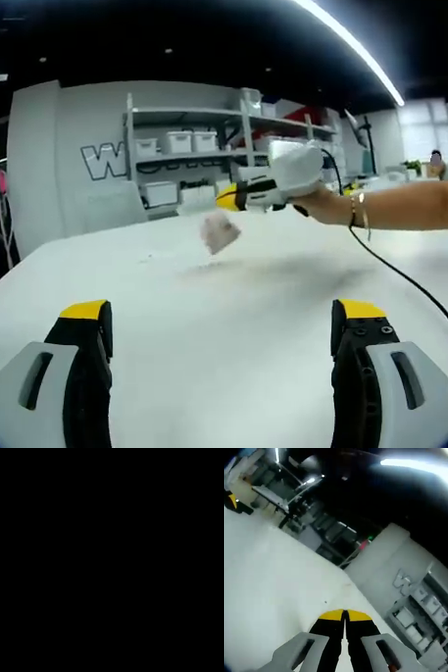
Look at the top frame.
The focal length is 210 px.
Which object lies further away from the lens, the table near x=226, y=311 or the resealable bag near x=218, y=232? the resealable bag
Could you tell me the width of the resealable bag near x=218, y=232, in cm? 6.3 centimeters
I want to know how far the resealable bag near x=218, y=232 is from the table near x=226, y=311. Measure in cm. 16.6 centimeters
